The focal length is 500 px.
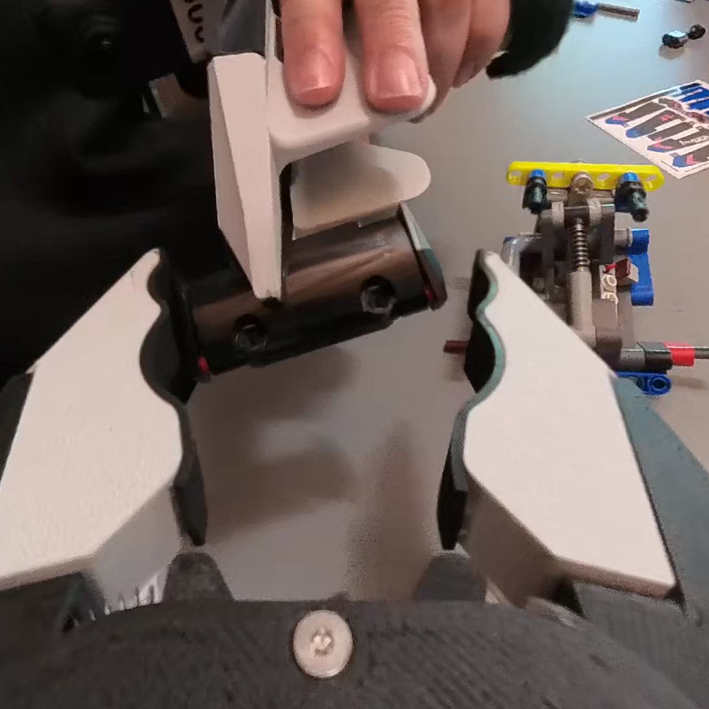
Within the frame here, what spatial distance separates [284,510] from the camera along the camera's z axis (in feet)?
0.639

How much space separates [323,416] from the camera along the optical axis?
21.6 centimetres

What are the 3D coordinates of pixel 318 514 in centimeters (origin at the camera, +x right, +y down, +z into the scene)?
(-1.5, 5.5, 19.3)

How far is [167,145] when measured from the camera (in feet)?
0.901

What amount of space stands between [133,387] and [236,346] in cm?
3.8

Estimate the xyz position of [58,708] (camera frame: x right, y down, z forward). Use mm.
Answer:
(-27, 31, 48)

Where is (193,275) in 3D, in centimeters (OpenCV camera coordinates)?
(-9.2, -4.7, 27.2)

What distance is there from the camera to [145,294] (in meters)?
0.104

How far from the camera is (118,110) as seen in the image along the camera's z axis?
0.254 meters

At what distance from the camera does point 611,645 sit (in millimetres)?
60

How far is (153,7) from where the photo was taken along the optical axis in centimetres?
17.9

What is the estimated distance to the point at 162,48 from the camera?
0.636 feet

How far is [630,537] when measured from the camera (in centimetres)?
6.9
